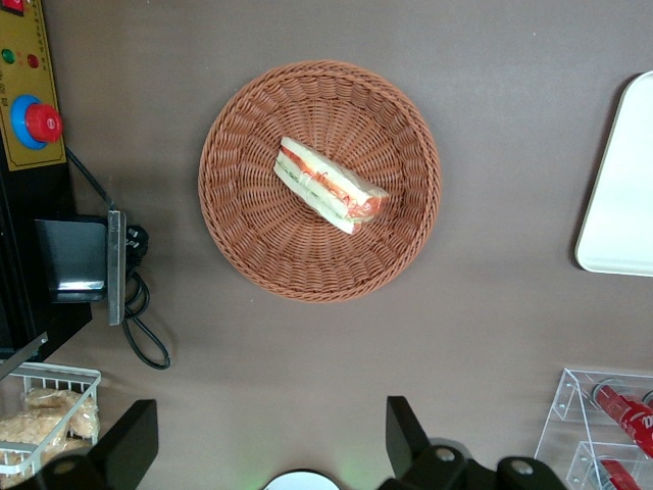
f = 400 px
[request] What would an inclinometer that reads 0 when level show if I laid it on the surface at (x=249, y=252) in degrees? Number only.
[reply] 62
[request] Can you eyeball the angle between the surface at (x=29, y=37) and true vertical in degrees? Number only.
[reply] 0
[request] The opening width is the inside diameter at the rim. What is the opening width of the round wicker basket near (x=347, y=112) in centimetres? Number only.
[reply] 27
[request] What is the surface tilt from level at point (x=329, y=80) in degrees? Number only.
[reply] 63
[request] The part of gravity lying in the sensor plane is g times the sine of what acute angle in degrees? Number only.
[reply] 18
